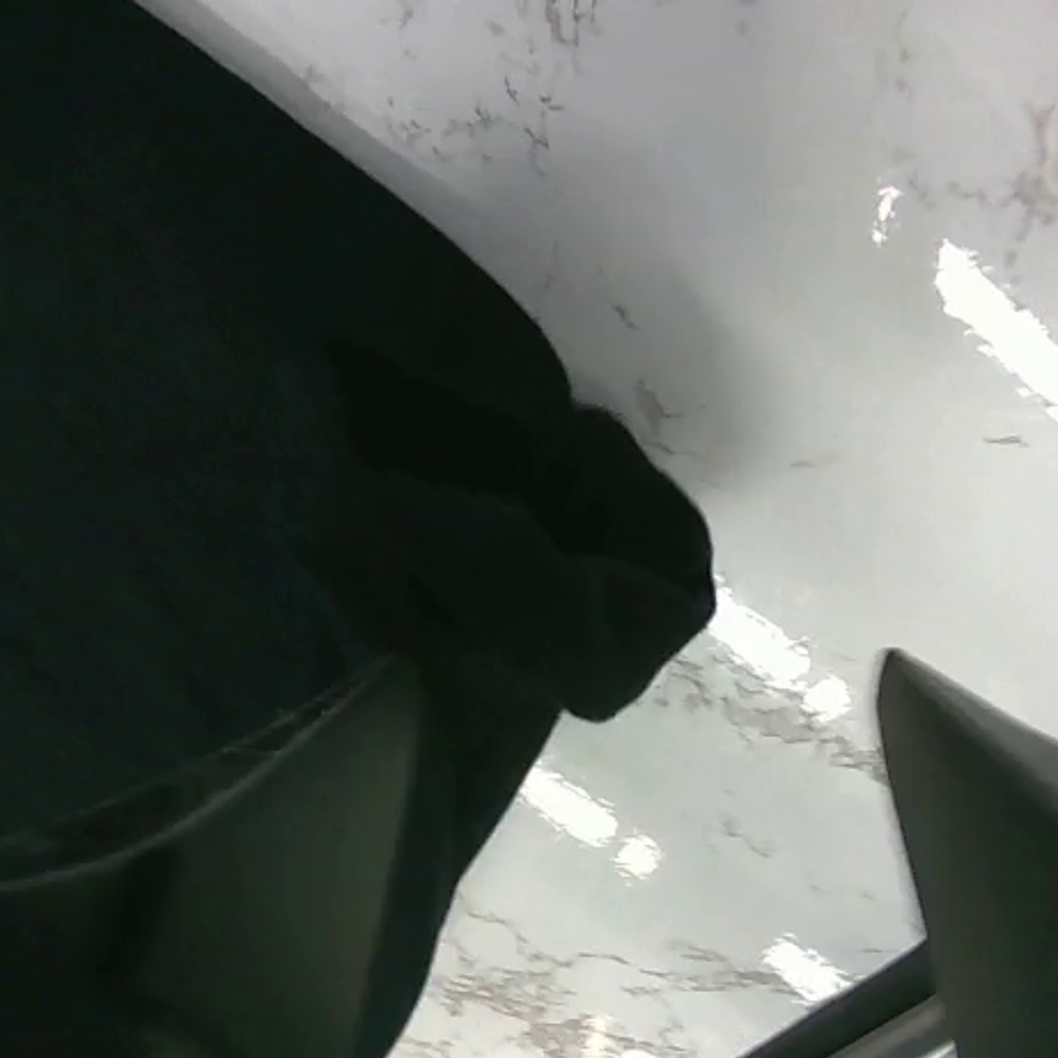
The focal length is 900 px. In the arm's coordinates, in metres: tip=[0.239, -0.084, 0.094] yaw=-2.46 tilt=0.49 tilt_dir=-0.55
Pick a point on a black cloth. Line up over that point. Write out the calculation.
Black cloth: at (255, 446)
Where the gripper would land: (704, 509)
Gap right in the image ≈ -0.110 m
Gap up in the image ≈ 0.015 m
Image right, in the arm's axes = (cos(yaw), sin(yaw)) = (cos(-2.46), sin(-2.46)) = (-0.777, -0.630)
Image up, in the arm's axes = (-sin(yaw), cos(yaw)) = (0.630, -0.777)
Move = gap right · image right + gap up · image up = -0.110 · (-0.777, -0.630) + 0.015 · (0.630, -0.777) = (0.095, 0.058) m
New position = tip + move = (0.239, -0.084) + (0.095, 0.058) = (0.334, -0.026) m
Length of the move = √(0.095² + 0.058²) = 0.111 m
Already lined up (within 0.02 m)? 0.111 ≥ 0.02, so no
